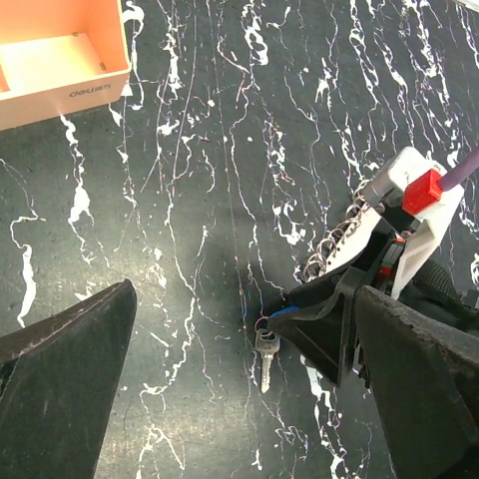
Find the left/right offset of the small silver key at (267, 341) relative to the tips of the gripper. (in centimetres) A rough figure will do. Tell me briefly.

Looks like 2cm to the right.

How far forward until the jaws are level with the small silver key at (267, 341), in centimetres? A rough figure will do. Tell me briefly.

7cm ahead.

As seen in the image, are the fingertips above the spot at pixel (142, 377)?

Yes.

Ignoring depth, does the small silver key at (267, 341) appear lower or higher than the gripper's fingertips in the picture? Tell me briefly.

The small silver key at (267, 341) is lower in the picture.

